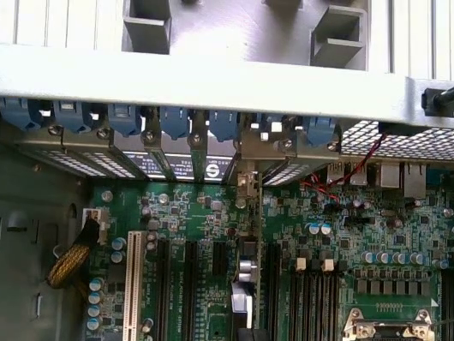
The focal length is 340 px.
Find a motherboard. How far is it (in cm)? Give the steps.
Location: (355, 261)
Endpoints: (89, 290), (441, 285)
Span in pixels = √((441 - 89)² + (290 - 285)²) = 352 px
Actual span ≈ 27.2 cm
Depth = focal length × actual span / span in pixels = 340 × 27.2 / 352 = 26.3 cm
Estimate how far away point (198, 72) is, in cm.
10.7
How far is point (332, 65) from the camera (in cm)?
28.0
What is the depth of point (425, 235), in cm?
27.0
